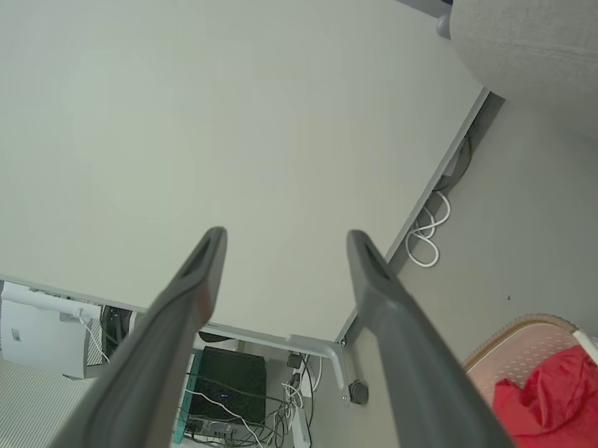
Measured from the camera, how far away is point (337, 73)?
2.073 feet

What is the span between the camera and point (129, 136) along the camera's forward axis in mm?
666

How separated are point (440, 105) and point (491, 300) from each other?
1.398 ft

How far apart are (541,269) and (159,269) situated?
88.3cm

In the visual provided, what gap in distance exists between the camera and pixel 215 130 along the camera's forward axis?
2.209ft

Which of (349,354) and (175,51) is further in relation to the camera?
(349,354)

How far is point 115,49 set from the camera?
578 millimetres

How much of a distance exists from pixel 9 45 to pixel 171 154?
0.369 m

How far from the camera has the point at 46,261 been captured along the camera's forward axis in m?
0.819

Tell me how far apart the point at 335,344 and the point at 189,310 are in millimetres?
1070

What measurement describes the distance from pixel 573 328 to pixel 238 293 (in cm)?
77.2

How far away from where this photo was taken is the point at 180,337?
0.069 metres

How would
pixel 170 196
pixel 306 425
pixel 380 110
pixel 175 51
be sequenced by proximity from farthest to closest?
pixel 306 425
pixel 170 196
pixel 380 110
pixel 175 51

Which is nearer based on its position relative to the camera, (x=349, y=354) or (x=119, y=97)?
(x=119, y=97)

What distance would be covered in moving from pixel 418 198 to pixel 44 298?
1.398 metres

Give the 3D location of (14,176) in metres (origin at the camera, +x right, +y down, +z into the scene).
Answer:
(-0.688, -0.115, 0.691)

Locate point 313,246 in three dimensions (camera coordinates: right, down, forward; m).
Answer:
(0.039, 0.061, 0.849)

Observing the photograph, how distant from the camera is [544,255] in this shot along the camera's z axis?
531 mm

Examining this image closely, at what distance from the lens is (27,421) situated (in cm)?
202.2

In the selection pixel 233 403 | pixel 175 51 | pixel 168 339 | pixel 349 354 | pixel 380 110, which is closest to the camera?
pixel 168 339

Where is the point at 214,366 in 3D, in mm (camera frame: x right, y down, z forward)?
(-594, 1002, 2116)

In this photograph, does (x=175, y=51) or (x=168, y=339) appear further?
(x=175, y=51)

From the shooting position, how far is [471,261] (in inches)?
26.88
